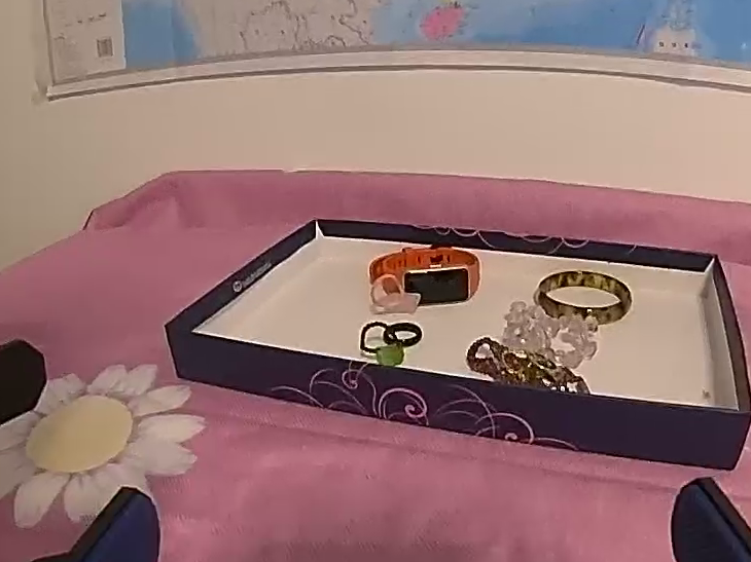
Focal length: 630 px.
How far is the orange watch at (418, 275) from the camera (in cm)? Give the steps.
Real size: about 7.5 cm
Edge pixels: (368, 275), (478, 275)
Apparent size = 478 - 368 = 110 px
Distance = focal length * real size / apparent size = 630 * 7.5 / 110 = 43.0 cm
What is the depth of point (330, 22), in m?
0.510
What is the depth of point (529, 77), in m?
0.479
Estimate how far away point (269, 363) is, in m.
0.310
